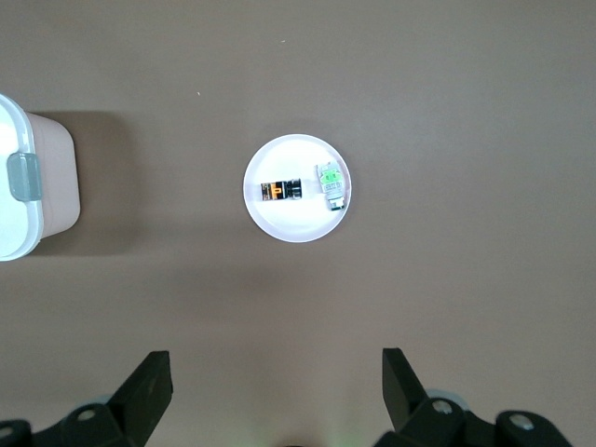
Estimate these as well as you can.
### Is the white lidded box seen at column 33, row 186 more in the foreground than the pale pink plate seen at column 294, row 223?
yes

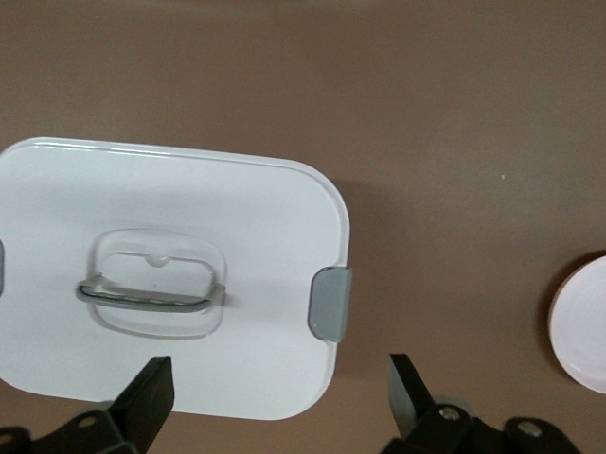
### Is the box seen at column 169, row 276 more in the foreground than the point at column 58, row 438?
no

